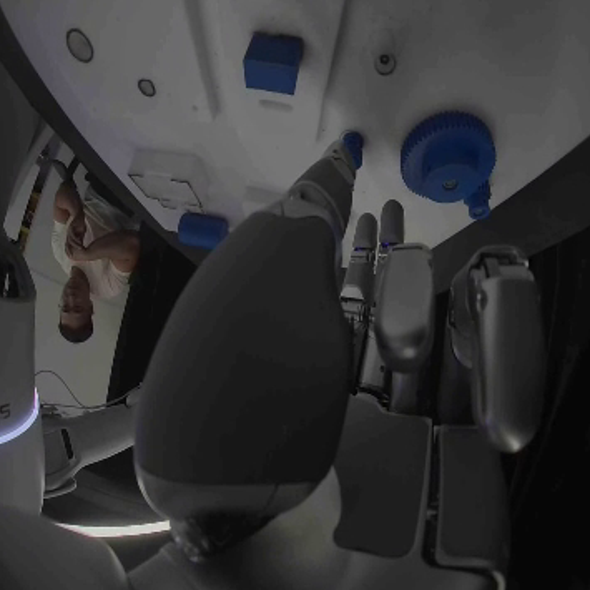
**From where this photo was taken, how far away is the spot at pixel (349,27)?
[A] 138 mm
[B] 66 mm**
[B] 66 mm

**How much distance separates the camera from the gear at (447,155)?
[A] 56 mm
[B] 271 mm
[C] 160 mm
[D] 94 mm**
[D] 94 mm

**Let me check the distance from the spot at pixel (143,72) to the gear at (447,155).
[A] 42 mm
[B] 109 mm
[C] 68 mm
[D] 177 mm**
[D] 177 mm

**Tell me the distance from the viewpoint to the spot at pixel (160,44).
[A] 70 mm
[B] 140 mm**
[A] 70 mm

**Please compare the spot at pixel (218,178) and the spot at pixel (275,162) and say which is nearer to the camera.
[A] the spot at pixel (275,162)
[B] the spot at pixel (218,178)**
[A] the spot at pixel (275,162)

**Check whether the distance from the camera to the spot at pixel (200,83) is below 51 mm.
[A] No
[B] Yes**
[A] No

